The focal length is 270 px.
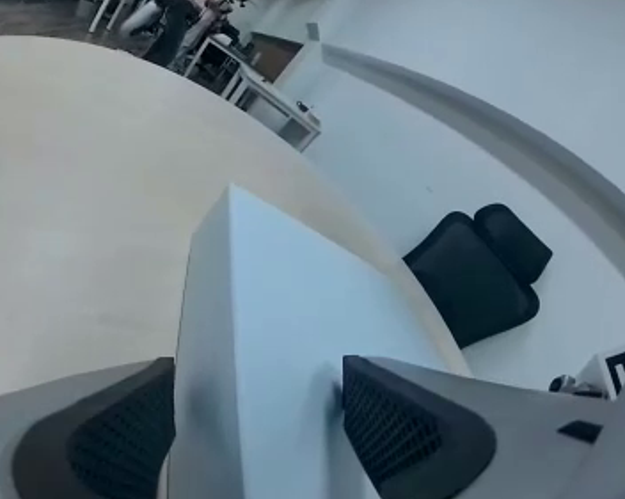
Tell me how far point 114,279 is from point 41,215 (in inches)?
2.46

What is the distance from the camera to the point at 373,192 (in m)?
1.648

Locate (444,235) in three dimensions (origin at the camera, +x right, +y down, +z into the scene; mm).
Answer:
(570, -55, 1139)

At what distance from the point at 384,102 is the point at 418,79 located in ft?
1.058

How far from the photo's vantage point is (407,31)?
64.92 inches

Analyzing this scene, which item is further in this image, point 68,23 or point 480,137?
point 68,23

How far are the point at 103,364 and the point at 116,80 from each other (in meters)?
0.387

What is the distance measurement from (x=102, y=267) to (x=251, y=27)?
6711 millimetres

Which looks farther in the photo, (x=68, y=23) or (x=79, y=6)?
(x=79, y=6)

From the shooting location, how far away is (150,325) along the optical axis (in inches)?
5.34

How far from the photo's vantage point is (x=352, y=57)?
7.203ft

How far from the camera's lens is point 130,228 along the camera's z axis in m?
0.165

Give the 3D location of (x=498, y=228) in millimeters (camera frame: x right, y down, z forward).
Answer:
(740, -73, 1003)

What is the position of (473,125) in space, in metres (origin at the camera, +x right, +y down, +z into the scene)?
(0.881, -0.639, 1.298)

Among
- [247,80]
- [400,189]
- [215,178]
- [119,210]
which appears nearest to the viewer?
[119,210]

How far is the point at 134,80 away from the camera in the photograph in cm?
31.7

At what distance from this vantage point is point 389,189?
61.88 inches

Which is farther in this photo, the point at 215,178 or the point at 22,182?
the point at 215,178

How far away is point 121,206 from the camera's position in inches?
6.66

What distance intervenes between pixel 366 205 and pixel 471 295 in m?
0.852

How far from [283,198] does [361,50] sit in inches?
89.46

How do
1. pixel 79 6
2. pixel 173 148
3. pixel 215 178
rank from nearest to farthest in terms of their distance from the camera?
pixel 173 148 → pixel 215 178 → pixel 79 6

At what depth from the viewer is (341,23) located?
240.7 centimetres
